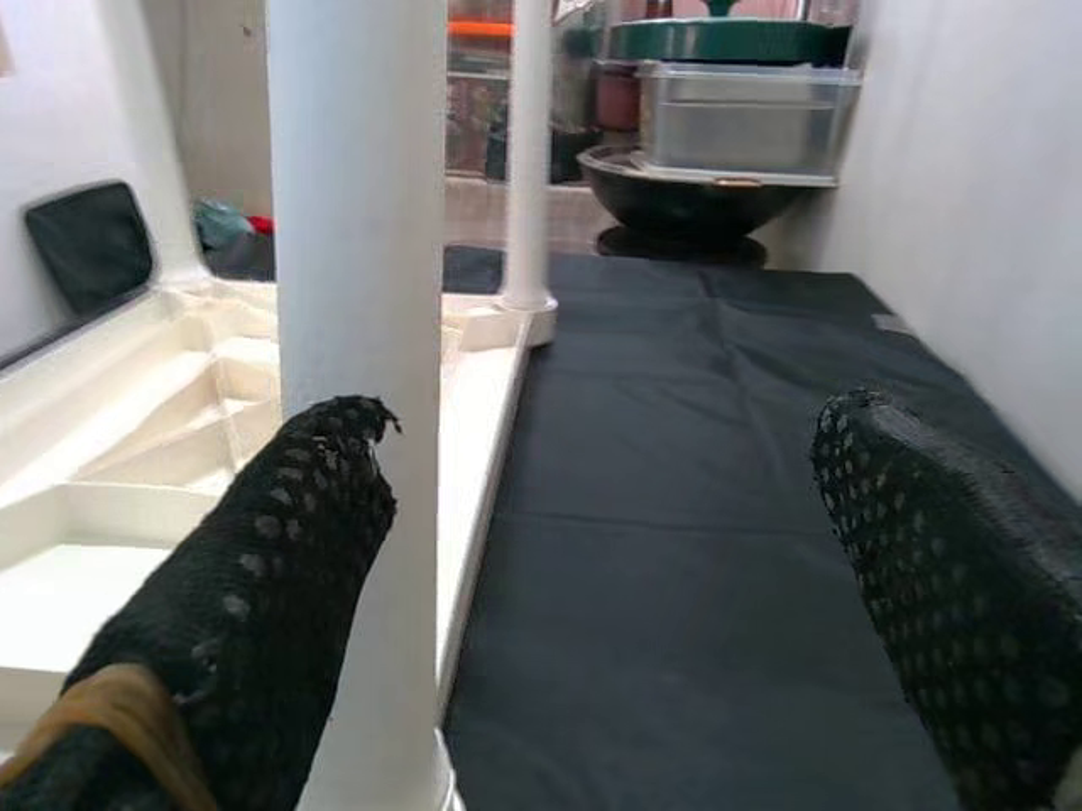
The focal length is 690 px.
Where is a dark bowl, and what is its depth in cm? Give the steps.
Pixel: (707, 212)
Opposite edges: (587, 177), (766, 221)
Apparent size = √((766 - 587)² + (221 - 177)²) = 184 px
Real size ≈ 28.7 cm
Distance from the camera = focal length × real size / apparent size = 690 × 28.7 / 184 = 107.6 cm
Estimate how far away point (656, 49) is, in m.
1.009
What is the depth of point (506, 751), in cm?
27.0
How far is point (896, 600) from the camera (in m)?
0.079
